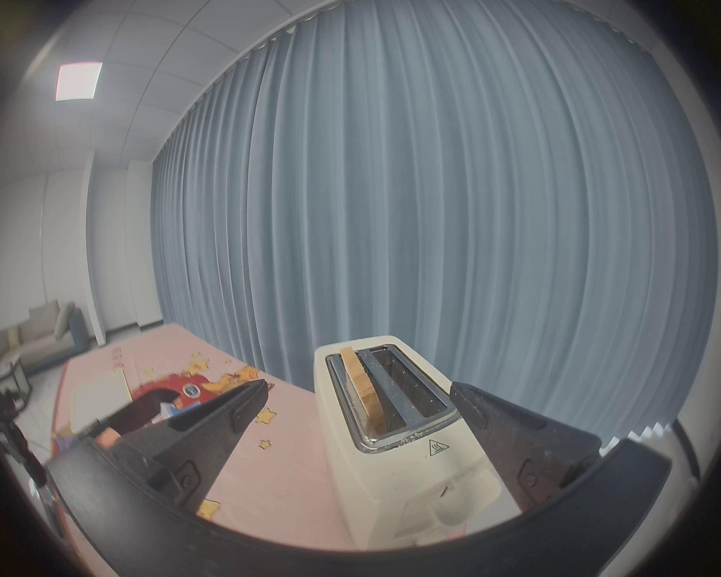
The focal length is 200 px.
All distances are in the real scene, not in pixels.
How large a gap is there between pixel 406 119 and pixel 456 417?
3.127 feet

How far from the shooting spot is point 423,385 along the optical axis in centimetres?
17.9

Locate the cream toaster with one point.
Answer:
(397, 451)

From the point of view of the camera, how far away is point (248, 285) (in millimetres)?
1106

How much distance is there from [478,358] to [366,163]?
3.057 ft

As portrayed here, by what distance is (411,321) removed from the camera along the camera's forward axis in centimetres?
79.6

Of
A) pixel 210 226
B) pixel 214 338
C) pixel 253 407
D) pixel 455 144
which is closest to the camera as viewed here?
pixel 253 407

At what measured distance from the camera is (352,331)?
34.85 inches

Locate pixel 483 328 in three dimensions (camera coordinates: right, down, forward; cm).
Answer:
(47.9, 15.7, 67.8)

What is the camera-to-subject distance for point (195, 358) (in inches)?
18.16

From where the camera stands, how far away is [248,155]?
937mm

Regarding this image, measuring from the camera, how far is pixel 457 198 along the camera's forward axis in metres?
0.623

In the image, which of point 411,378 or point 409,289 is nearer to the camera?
point 411,378

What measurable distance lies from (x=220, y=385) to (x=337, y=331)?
617 millimetres

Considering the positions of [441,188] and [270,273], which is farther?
[270,273]

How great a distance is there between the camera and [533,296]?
574 mm

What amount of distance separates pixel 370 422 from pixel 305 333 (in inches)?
38.90

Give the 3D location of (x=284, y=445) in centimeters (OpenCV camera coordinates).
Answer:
(-12.1, 24.8, 24.4)
